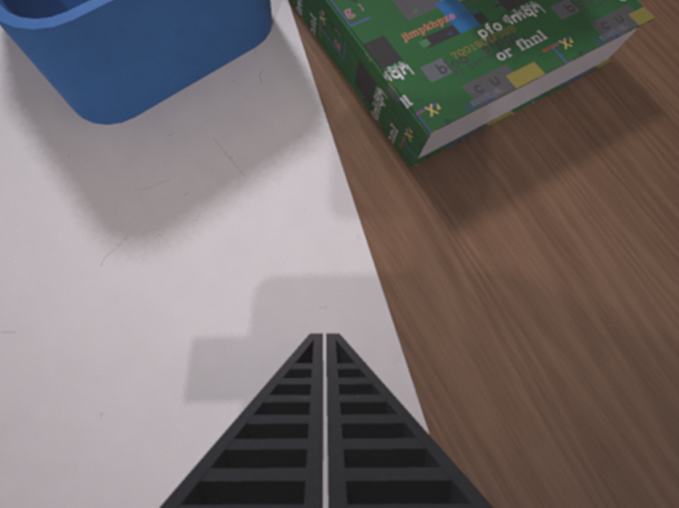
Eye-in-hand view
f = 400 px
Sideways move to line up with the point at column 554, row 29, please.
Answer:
Best guess: 10.2 cm right.
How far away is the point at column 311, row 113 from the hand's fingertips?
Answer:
Looks like 11.3 cm.
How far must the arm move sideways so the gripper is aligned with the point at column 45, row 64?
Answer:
Close to 10.4 cm left.
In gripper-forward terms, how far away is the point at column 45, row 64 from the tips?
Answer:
3.2 cm along the approach axis.
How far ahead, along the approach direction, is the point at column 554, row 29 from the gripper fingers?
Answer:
Still 6.7 cm.
